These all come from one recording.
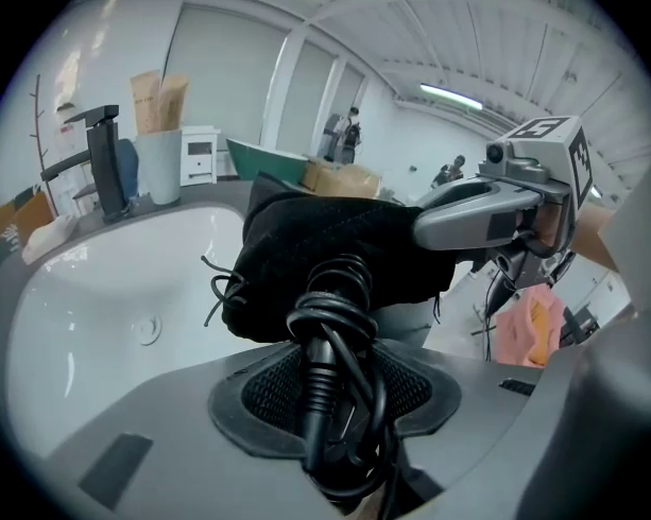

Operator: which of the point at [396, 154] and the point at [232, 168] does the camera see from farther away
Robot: The point at [396, 154].
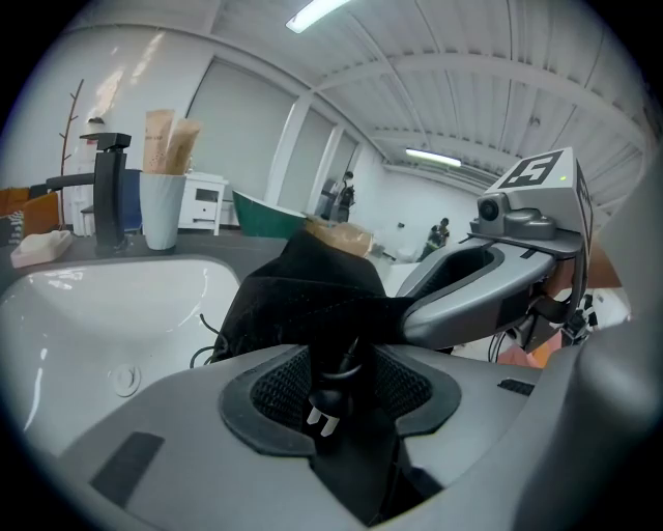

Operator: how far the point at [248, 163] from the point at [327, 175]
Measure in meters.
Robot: 1.84 meters.
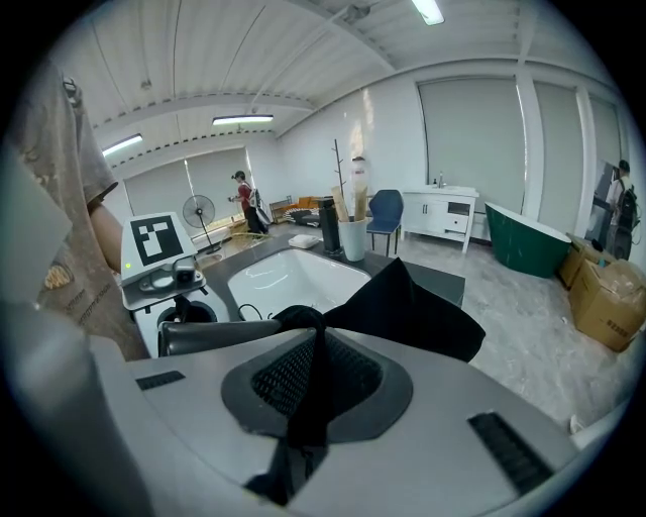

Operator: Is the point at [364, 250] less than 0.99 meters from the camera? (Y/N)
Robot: Y.
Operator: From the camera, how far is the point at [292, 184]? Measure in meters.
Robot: 4.57 meters.
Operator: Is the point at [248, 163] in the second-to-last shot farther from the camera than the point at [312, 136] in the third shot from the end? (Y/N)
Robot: N.
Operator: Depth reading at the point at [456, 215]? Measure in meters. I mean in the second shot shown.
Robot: 3.37 meters.
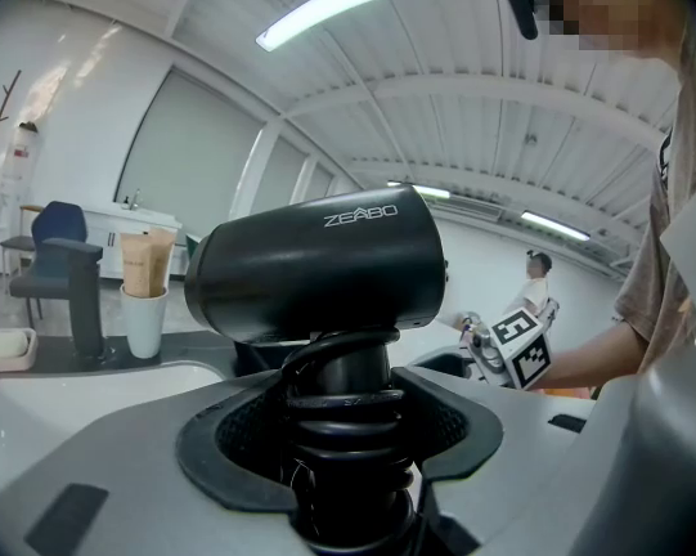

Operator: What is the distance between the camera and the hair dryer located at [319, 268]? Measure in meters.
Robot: 0.09 meters.
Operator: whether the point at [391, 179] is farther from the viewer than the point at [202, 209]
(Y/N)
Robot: Y.
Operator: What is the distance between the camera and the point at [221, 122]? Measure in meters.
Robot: 1.94 meters.
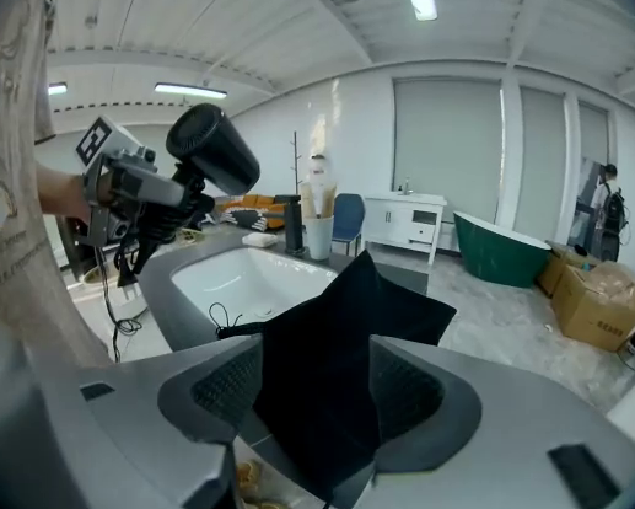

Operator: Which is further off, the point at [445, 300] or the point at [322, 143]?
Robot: The point at [322, 143].
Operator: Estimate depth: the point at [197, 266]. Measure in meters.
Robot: 0.54 meters.
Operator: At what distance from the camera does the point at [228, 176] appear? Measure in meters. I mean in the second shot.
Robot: 2.04 meters.
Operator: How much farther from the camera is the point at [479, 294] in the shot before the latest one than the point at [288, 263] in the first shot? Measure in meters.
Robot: 3.77 meters.
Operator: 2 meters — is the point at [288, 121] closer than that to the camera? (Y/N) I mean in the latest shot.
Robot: N.
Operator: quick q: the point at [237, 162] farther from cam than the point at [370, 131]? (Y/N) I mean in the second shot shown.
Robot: N.
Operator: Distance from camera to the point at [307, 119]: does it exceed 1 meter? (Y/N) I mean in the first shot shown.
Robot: Y.
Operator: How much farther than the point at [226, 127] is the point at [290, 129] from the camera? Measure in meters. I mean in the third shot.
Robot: 0.77 meters.
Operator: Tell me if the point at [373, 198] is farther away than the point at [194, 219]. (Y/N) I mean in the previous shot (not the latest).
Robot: N.
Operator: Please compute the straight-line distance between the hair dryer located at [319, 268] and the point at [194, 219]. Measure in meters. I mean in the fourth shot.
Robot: 3.07 meters.
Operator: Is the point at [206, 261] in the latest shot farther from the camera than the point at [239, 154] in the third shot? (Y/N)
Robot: N.
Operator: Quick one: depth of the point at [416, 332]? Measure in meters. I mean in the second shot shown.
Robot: 0.07 meters.
